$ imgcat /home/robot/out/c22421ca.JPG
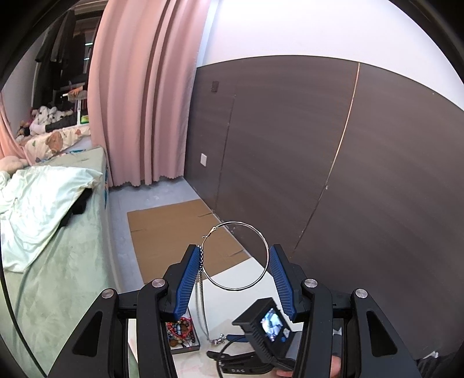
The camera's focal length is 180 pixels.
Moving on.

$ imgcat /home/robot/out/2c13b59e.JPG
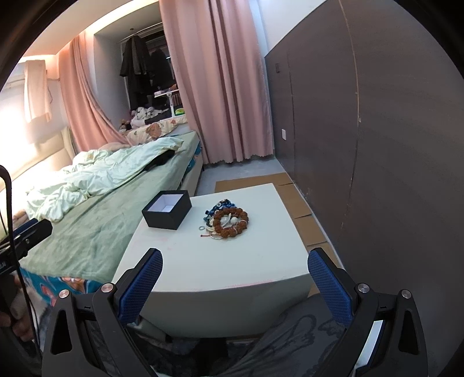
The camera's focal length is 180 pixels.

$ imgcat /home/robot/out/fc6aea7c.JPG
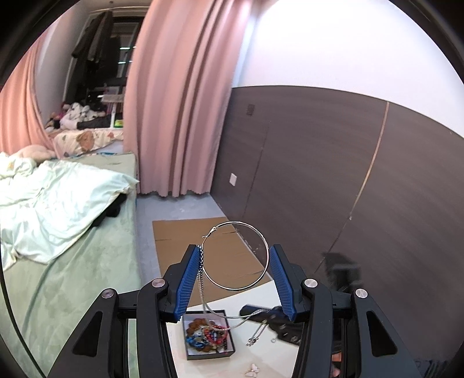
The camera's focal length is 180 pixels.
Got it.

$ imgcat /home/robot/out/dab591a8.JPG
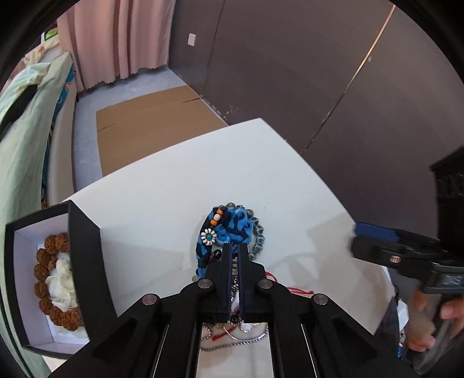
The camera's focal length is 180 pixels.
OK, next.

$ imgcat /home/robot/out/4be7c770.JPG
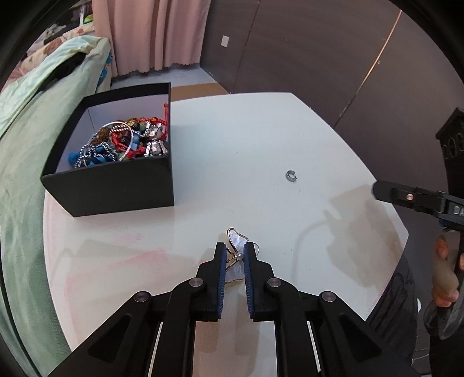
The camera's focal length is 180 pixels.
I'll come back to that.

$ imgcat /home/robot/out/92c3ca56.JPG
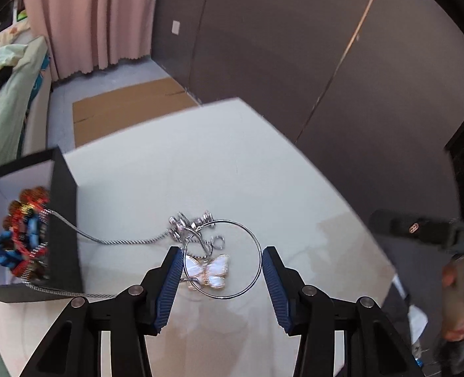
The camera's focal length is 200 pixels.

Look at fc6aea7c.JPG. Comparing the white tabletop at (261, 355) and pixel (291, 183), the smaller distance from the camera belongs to the white tabletop at (261, 355).
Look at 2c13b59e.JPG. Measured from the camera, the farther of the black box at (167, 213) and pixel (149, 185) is pixel (149, 185).
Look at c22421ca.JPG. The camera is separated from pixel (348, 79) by 45.4 centimeters.
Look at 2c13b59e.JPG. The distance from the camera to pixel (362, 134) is 48.1 centimeters.
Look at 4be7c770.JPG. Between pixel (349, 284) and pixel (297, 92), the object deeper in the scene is pixel (297, 92).
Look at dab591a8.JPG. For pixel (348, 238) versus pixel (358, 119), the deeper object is pixel (358, 119).
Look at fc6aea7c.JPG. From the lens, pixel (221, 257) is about 120.4 centimeters away.
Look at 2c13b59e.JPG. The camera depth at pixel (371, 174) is 48.1 centimeters.
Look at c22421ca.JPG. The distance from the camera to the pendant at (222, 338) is 32.1 centimeters.
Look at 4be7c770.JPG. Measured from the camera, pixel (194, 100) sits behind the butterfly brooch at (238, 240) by 9.5 centimeters.
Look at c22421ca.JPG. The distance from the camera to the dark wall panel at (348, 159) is 56.0 centimeters.
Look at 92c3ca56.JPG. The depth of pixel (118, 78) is 108.7 centimeters.
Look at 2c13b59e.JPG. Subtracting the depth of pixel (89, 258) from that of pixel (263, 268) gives -6.6 centimeters.
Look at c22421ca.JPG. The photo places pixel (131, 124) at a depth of 120.5 centimeters.
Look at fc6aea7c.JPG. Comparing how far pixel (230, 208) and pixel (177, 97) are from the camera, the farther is pixel (230, 208).
